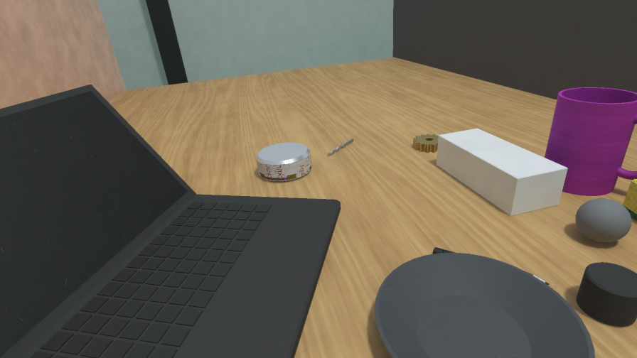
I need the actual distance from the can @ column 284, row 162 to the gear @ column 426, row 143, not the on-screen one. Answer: 24.3 cm
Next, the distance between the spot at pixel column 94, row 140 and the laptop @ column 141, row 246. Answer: 13.9 cm
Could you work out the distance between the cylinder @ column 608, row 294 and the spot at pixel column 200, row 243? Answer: 36.0 cm
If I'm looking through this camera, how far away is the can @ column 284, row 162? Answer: 51.0 cm
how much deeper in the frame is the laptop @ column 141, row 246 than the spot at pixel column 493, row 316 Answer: 11.2 cm
